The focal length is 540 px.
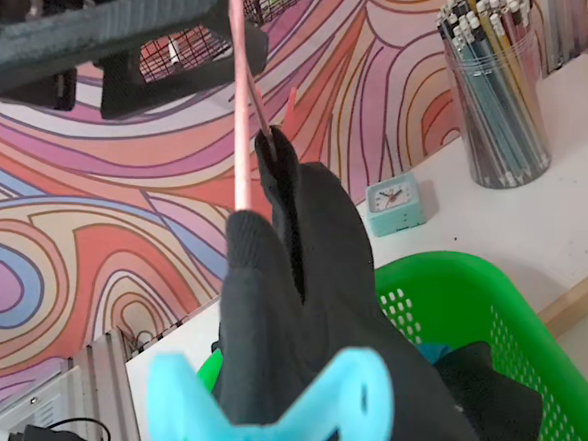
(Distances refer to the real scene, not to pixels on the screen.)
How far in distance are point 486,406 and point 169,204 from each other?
0.468 meters

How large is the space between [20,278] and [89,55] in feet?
1.816

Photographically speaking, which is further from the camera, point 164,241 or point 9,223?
point 164,241

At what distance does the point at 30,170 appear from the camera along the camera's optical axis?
0.589 m

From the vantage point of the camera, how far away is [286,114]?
2.261ft

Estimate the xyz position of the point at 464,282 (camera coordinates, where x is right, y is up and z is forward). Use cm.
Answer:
(13.2, -4.7, 43.0)

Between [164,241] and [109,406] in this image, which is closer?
[109,406]

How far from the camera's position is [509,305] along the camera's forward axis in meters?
0.381

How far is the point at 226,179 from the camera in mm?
693

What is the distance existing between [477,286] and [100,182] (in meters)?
0.433

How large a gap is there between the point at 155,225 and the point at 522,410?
491mm

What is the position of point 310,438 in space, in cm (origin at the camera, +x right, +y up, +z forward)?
(0.3, -3.5, 9.0)

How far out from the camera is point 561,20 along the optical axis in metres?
0.764

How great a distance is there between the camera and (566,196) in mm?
575

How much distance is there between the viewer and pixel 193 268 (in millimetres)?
719

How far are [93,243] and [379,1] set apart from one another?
1.460 ft

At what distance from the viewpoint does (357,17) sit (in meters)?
0.679

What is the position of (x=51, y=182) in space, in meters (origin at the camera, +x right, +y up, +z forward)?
(-0.279, 0.039, 0.603)

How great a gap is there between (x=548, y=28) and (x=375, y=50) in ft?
0.833

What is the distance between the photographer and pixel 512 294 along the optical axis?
38.4 cm
